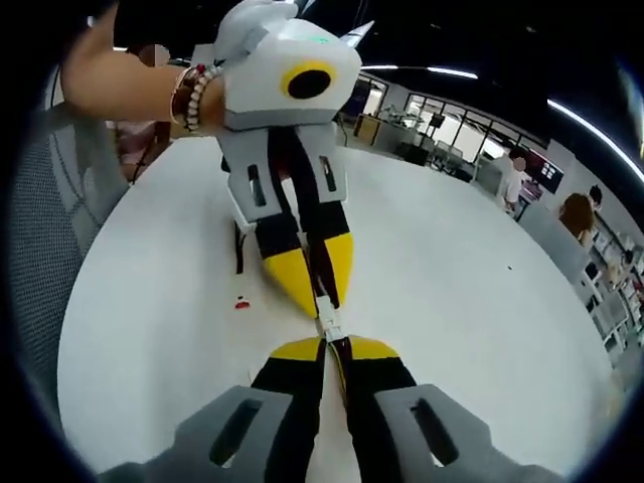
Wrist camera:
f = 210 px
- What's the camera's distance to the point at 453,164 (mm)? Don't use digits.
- four thousand four hundred thirty-five millimetres
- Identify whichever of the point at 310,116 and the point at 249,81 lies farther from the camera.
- the point at 310,116
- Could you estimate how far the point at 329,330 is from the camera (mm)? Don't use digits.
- one hundred thirty-two millimetres
